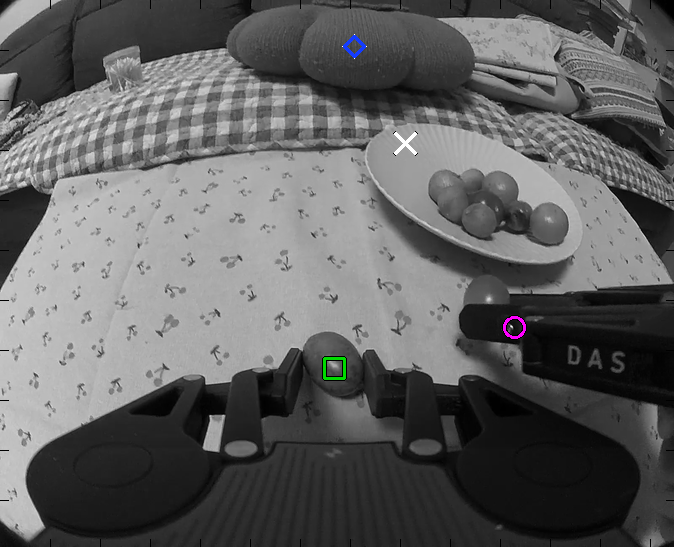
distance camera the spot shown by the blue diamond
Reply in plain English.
10.3 in from the camera.
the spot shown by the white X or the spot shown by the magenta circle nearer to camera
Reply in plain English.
Pretty sure it's the spot shown by the magenta circle.
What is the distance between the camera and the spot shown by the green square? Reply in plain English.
Around 5.5 in.
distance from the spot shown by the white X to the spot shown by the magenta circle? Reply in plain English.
Roughly 9.3 in.
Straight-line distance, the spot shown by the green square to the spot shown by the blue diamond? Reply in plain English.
Close to 12.3 in.
